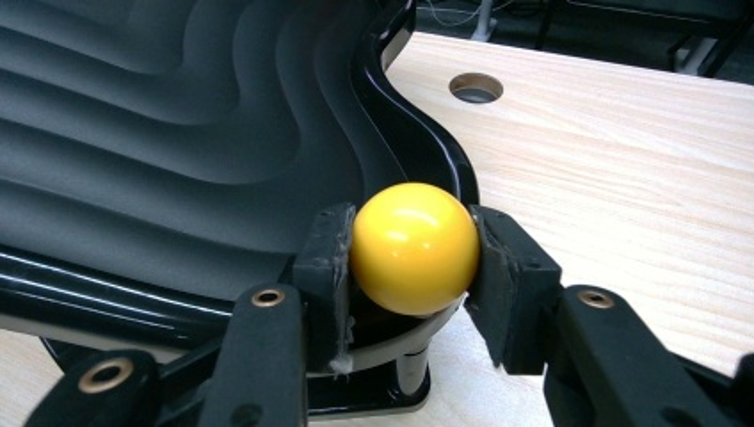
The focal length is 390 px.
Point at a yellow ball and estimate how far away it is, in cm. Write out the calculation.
Pixel: (415, 248)
Edges: (415, 184), (415, 314)
Span in pixels = 314 - 184 = 130 px
Actual span ≈ 3.1 cm
Distance = focal length · actual span / span in pixels = 390 · 3.1 / 130 = 9.3 cm
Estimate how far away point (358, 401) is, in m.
0.185
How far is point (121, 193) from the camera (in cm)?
12.6
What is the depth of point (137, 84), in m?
0.152
